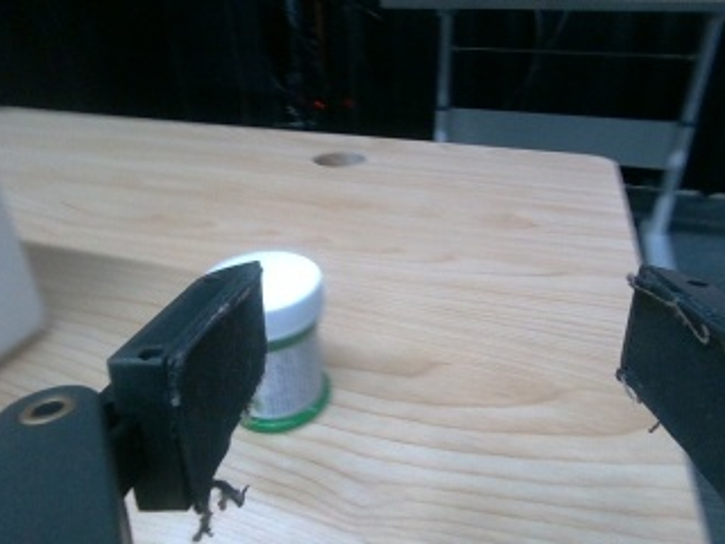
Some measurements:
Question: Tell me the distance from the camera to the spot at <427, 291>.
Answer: 26.3 cm.

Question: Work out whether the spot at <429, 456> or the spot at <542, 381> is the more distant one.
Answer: The spot at <542, 381>.

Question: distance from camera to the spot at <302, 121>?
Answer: 180.3 cm.

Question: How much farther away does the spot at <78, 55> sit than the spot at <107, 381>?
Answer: 142.0 cm.

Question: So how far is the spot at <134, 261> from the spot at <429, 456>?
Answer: 21.9 cm.

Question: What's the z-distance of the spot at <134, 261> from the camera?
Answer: 30.3 cm.

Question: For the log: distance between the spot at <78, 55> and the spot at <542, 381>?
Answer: 188.4 cm.

